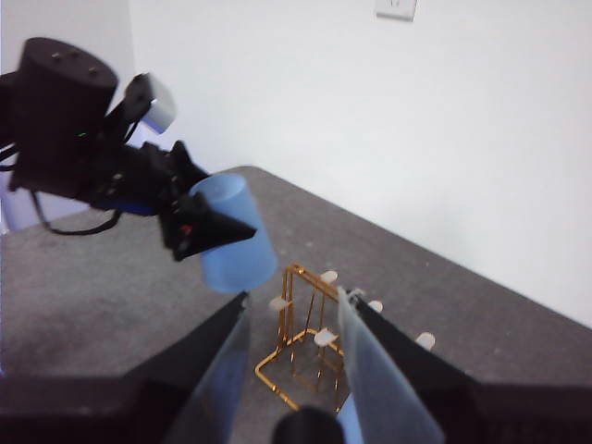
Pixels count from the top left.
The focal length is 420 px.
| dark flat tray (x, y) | Dark flat tray not visible |
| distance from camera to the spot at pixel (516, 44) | 68.1 cm |
